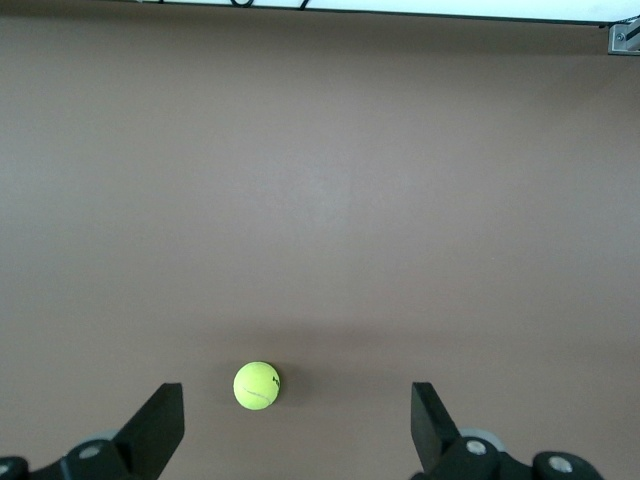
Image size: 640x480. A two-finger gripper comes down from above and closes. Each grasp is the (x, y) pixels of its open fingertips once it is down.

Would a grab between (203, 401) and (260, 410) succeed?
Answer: No

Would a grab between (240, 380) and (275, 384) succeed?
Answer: No

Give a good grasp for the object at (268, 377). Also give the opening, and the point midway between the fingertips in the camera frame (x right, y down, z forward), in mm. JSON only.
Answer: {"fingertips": [[232, 369], [283, 396]], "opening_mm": 83, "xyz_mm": [-93, 198, 551]}

